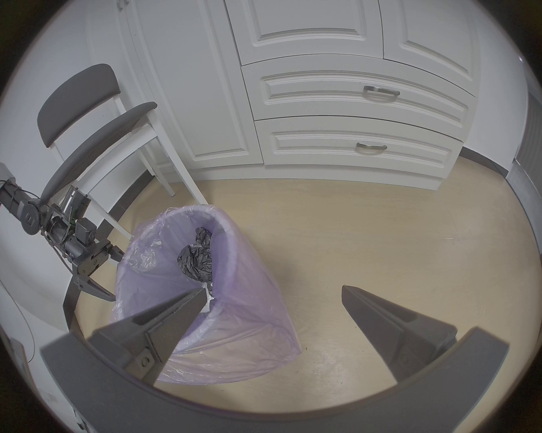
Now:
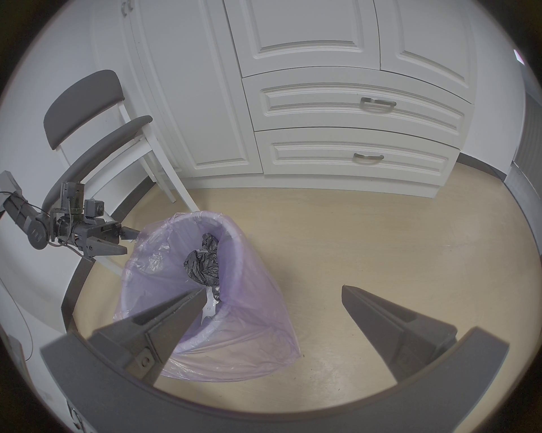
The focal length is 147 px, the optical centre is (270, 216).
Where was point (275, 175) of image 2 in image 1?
[275, 165]
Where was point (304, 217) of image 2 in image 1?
[305, 208]
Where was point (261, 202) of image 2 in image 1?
[261, 193]
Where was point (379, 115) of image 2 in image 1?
[382, 104]
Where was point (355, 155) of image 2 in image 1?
[357, 144]
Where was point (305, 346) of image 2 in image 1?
[307, 339]
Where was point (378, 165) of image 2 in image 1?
[381, 156]
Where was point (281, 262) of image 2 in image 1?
[282, 253]
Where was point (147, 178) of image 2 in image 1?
[146, 171]
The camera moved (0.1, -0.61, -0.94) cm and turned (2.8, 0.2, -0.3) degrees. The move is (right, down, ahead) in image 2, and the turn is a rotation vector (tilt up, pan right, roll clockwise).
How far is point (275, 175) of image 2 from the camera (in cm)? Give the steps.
Same point in image 1: (275, 165)
Lens distortion: small
Corrected for the turn = (275, 165) rotated by (-2.8, -0.2, 0.3) degrees = (275, 173)
Shift in y = 173 - 175 = -2 px, too small to triangulate
Depth by eye ≈ 60.8 cm
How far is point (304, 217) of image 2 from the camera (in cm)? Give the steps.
Same point in image 1: (305, 208)
Lens distortion: small
Corrected for the turn = (305, 208) rotated by (-2.8, -0.2, 0.3) degrees = (304, 215)
Shift in y = 215 - 217 = -2 px, too small to triangulate
Depth by eye ≈ 51.8 cm
